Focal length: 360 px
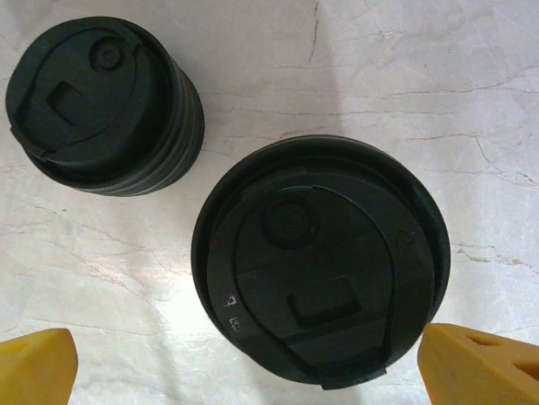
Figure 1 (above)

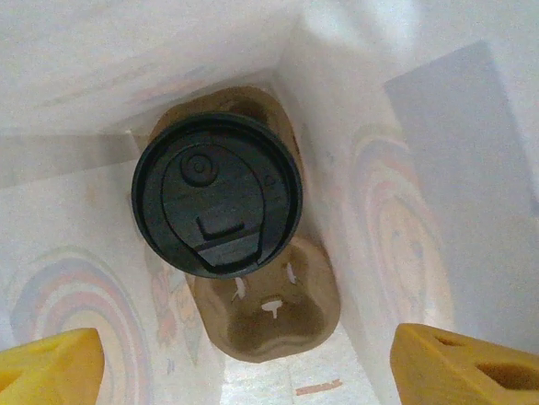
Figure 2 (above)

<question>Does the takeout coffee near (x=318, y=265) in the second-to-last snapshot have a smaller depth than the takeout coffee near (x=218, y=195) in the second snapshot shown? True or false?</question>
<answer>true</answer>
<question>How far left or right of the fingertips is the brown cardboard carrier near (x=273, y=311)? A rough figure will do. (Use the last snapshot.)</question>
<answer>1 inch to the right</answer>
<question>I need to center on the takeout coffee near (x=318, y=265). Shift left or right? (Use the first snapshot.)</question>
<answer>right</answer>
